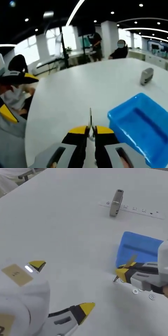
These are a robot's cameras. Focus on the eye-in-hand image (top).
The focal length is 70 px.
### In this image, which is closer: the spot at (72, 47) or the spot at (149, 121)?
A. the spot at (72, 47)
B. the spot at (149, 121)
B

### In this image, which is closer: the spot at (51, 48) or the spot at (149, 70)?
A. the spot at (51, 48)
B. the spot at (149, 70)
B

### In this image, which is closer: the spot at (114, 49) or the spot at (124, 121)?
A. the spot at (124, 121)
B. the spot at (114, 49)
A

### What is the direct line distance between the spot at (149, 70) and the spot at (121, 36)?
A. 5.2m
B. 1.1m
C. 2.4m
A

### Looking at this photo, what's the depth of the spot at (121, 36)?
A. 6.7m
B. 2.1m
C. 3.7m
C

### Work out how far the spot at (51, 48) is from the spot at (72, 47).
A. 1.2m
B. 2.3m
A

